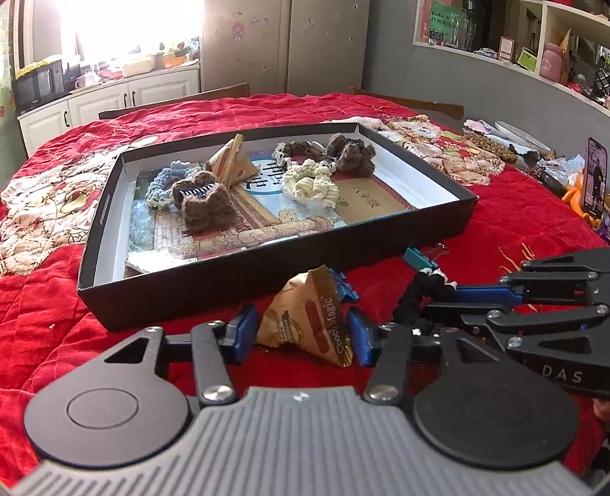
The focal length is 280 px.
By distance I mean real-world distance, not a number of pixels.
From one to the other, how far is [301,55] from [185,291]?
4.969 ft

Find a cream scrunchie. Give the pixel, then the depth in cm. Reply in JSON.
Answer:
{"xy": [310, 184], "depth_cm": 23.2}

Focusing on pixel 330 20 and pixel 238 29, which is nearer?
pixel 238 29

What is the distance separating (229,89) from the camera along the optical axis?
71.6 cm

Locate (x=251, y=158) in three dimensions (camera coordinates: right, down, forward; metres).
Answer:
(-0.061, -0.100, 0.323)

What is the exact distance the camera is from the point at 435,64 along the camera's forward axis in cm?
102.0

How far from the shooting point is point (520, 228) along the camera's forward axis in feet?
0.869

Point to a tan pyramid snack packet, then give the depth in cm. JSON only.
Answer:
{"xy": [312, 320], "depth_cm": 13.7}

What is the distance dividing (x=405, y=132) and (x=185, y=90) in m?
1.526

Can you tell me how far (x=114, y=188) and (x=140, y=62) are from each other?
1790mm

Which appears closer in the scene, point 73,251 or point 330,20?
point 73,251

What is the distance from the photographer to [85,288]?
0.395 feet

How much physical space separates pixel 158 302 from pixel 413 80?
1487mm

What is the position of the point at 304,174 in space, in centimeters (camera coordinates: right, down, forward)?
(0.2, -6.6, 27.2)

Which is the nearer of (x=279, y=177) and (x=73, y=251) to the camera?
(x=73, y=251)

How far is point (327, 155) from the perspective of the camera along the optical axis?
322 millimetres

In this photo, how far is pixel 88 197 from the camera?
260mm

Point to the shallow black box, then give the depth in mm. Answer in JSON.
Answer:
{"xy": [267, 275], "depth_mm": 169}

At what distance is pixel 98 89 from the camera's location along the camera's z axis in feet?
3.993

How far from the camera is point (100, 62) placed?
131.5cm
